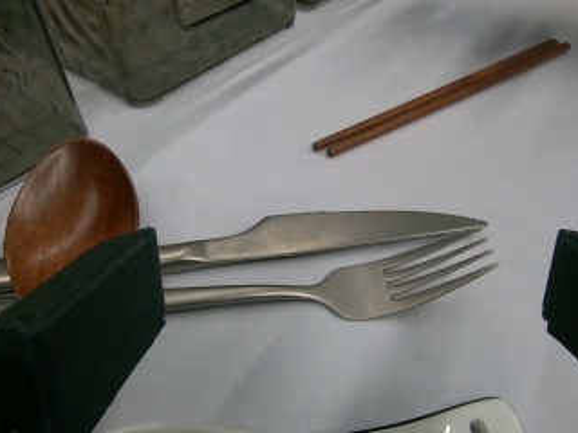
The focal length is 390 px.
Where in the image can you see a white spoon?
[448, 421]

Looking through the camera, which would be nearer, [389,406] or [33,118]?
[389,406]

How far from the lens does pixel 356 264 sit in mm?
157

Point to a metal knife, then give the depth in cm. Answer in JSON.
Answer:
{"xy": [324, 228], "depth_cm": 16.3}

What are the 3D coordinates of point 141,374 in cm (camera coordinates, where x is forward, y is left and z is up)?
(12.7, 4.6, -5.0)

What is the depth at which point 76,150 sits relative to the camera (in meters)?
0.15

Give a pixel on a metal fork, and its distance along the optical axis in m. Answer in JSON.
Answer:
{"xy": [369, 282], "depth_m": 0.150}

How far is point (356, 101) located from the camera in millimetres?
235

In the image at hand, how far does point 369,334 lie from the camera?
0.456 feet

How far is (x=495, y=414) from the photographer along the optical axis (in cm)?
11.5

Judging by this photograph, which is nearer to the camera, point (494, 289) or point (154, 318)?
point (154, 318)

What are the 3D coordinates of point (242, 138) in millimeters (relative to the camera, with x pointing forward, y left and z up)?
(207, 23, 41)

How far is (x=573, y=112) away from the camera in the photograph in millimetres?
245

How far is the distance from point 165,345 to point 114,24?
0.14 metres

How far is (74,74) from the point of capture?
0.23m

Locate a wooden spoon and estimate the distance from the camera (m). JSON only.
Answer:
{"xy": [71, 206], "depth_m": 0.148}

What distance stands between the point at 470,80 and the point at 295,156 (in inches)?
5.66

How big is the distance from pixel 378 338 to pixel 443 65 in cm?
21.9

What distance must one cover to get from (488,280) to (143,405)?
0.14 m

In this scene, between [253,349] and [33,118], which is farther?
[33,118]

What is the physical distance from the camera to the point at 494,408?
0.12m
